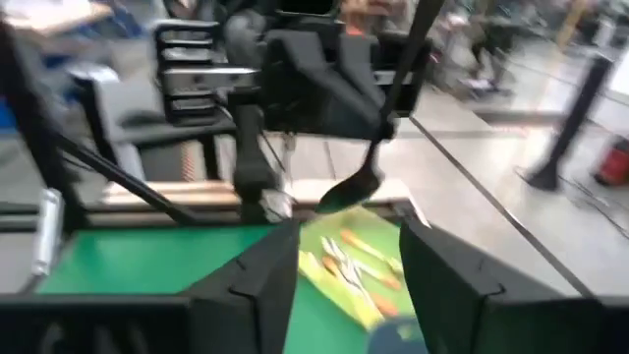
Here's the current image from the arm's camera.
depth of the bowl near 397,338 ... 0.42 m.
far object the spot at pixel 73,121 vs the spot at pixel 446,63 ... The spot at pixel 446,63.
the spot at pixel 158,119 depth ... 0.97 m.
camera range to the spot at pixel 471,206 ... 2.28 m.
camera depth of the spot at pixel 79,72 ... 1.35 m.
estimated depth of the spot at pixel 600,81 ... 2.09 m.
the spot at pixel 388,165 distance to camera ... 2.69 m.
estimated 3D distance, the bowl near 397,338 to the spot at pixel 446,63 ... 5.06 m.
